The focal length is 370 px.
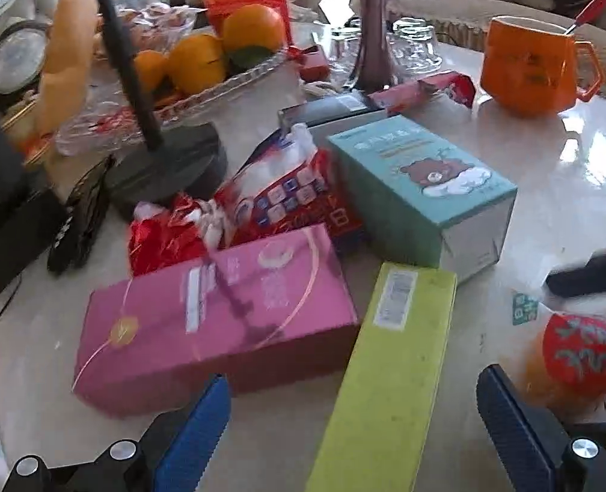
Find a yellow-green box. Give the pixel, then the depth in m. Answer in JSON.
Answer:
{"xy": [389, 403], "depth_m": 0.101}

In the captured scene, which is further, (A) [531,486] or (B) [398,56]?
(B) [398,56]

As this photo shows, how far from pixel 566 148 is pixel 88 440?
0.364m

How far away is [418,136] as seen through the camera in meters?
0.169

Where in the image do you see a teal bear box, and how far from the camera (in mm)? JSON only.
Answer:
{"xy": [419, 187], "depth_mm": 140}

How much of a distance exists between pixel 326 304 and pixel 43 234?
10.21 inches

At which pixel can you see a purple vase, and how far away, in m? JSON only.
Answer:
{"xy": [371, 13], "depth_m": 0.283}

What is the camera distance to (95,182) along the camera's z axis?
28.7cm

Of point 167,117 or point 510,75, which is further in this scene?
point 167,117

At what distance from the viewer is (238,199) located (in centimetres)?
19.4

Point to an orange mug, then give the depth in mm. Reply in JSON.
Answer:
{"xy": [531, 67], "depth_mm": 233}

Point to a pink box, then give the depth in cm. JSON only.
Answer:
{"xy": [221, 319], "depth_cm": 13.8}

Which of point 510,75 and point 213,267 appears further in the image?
point 510,75

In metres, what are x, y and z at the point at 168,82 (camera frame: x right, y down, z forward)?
(-0.162, -0.195, 0.387)

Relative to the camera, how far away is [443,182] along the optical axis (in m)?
0.140

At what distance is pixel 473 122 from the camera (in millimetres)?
269

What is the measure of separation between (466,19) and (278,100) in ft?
2.477

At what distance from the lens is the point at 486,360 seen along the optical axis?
0.428 feet

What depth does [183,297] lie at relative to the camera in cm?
14.9

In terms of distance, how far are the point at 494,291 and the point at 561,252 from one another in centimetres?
5.1

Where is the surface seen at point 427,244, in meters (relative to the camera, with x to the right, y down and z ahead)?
(0.048, -0.001, 0.137)

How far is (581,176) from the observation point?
203 mm
